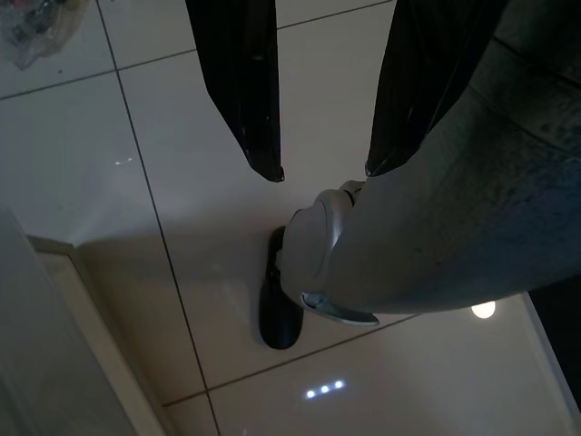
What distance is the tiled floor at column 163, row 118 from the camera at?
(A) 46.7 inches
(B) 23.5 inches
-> (B)
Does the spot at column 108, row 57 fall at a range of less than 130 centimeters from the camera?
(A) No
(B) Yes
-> (B)
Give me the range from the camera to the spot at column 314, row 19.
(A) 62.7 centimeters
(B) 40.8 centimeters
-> (A)
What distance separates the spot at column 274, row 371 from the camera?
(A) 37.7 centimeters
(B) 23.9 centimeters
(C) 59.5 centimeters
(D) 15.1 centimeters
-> (C)
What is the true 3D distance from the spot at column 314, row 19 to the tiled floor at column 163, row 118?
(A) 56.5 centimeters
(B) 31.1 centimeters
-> (B)
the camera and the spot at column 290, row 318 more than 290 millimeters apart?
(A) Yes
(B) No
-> (A)
